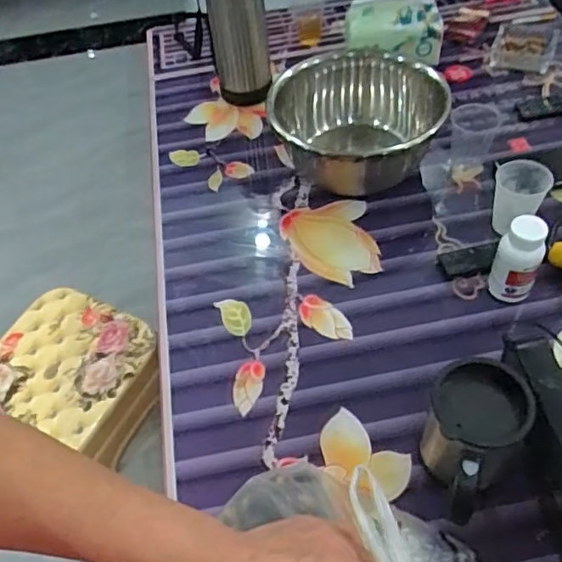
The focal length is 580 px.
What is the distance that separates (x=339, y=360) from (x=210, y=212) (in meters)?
0.310

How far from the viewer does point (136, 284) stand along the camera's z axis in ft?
5.526

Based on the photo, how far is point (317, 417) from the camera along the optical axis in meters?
0.635

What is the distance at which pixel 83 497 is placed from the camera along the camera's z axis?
13.40 inches

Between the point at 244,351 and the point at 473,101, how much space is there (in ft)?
1.927

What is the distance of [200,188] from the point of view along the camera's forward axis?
0.878 m

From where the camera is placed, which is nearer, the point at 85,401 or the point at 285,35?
the point at 85,401

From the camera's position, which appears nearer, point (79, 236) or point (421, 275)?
point (421, 275)

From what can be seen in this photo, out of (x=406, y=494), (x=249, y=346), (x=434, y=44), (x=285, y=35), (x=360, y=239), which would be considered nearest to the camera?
(x=406, y=494)

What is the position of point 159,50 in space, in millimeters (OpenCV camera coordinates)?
(-240, -455, 1146)

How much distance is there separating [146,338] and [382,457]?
46.9 centimetres

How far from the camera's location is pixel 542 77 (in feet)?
3.206

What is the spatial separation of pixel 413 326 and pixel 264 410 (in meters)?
0.204

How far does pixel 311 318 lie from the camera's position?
2.350ft

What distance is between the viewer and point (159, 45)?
1.154 metres

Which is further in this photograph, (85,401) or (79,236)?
(79,236)

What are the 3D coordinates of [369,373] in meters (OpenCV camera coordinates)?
(0.101, 0.105, 0.660)

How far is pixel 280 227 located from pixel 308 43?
50.6 cm

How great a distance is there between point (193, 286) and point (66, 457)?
421 millimetres

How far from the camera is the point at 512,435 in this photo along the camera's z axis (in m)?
0.490

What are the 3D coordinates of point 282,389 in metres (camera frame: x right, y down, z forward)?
(0.001, 0.122, 0.657)

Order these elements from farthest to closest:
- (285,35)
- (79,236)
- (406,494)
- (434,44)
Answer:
(79,236) > (285,35) > (434,44) > (406,494)

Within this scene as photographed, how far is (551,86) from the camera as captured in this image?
0.966m
